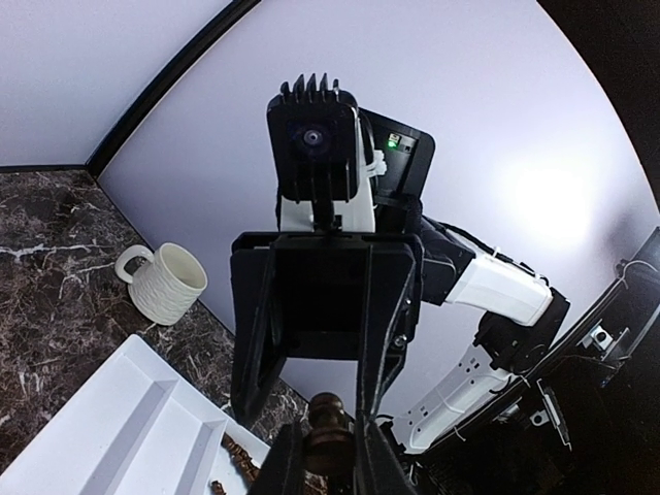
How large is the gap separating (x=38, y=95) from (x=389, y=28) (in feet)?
2.031

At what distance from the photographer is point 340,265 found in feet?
0.558

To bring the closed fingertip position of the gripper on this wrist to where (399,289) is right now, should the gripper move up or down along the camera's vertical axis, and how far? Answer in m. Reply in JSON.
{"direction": "up", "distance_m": 0.037}

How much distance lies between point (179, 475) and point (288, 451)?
1.122ft

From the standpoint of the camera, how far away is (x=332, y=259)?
0.554 feet

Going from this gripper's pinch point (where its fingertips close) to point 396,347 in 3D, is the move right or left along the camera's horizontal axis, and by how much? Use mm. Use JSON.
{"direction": "right", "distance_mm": 35}

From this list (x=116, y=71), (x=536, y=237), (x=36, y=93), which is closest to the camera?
(x=36, y=93)

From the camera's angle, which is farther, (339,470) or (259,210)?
(259,210)

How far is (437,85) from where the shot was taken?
602 millimetres

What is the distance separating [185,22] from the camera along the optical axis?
518 mm

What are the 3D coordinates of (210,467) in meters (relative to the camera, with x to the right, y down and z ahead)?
(-0.124, 0.246, 0.333)

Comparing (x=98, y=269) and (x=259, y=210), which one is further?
(x=259, y=210)

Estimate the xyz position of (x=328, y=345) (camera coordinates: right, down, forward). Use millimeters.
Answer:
(4, 53, 189)

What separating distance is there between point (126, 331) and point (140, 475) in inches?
7.88

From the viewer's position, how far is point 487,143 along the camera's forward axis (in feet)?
2.029

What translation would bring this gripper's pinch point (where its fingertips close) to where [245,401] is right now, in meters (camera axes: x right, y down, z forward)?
(-0.030, 0.001, 0.026)

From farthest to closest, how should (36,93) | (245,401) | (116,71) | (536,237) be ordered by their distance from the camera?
1. (536,237)
2. (116,71)
3. (36,93)
4. (245,401)

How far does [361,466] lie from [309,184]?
123mm

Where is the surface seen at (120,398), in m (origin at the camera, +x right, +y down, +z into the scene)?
(-0.224, 0.167, 0.327)

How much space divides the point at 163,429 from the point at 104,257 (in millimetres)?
281

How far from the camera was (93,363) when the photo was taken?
331mm

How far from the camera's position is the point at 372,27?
58.9cm

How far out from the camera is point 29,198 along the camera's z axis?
397mm

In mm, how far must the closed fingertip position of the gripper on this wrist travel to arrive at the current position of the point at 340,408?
12

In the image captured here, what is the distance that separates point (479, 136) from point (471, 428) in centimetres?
65.5

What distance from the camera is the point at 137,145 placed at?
2.126 feet

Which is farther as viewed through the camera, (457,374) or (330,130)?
(457,374)
